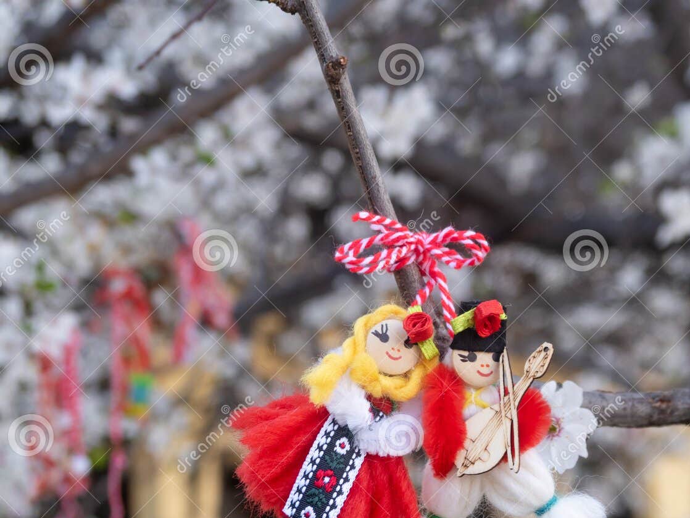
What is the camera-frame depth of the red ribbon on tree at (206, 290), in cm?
164.0
